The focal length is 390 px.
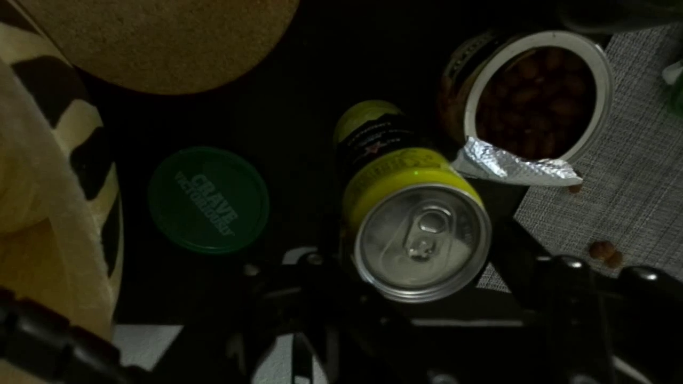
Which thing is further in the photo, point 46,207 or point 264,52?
point 264,52

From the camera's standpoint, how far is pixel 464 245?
0.15 m

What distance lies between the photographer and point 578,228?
0.33 meters

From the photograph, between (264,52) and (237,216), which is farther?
(237,216)

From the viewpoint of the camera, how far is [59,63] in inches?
5.86

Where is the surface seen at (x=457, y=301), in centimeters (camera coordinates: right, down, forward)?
(10.2, 9.6, 35.2)

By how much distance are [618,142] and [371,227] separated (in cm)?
25.1

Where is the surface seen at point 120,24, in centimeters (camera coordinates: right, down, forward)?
(-13.3, -10.1, 23.3)

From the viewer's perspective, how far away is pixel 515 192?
1.013ft

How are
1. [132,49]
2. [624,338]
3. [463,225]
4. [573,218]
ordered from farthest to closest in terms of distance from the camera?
[573,218], [132,49], [463,225], [624,338]

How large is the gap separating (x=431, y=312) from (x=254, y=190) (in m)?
0.19

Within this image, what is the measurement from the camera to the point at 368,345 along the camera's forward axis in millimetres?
83

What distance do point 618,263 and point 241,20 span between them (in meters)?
0.36

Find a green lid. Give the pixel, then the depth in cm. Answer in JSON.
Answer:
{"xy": [208, 200], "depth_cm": 29.0}

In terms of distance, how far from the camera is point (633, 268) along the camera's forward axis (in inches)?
4.59

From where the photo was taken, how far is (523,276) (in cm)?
13.0

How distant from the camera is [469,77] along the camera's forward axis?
219 mm
